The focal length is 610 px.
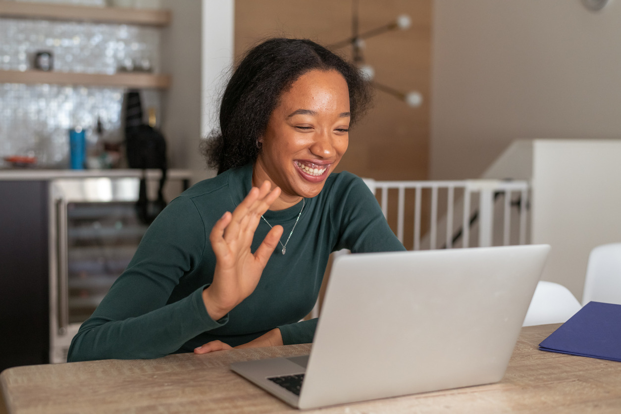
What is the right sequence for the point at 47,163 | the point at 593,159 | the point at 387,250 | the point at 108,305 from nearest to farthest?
the point at 108,305 < the point at 387,250 < the point at 593,159 < the point at 47,163

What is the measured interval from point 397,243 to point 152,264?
20.7 inches

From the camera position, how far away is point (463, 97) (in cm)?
443

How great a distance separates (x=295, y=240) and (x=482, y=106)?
3.29 metres

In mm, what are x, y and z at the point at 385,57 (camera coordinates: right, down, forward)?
(568, -1135, 4605)

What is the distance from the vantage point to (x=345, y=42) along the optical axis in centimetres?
400

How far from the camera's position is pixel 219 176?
1.28m

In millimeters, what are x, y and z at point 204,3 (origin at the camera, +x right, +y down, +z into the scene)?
(-482, -927, 2773)

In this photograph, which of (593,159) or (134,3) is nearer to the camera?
(593,159)

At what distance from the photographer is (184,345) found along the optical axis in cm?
122

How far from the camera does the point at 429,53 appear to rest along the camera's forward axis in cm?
477

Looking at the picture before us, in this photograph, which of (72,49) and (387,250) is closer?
(387,250)

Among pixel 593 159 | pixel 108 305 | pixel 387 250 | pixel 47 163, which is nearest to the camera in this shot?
pixel 108 305

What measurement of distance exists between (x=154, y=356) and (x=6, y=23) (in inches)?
125

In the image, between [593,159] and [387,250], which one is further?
[593,159]

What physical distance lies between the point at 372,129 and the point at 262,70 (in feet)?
11.3

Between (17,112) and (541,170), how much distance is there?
9.35ft

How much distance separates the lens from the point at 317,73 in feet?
3.97

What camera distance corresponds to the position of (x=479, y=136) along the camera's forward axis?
4.28 metres

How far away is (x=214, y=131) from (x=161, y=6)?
8.27 ft

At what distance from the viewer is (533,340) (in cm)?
107

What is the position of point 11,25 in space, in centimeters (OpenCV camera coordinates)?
(-168, -102, 342)

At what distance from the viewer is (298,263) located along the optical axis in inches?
49.8
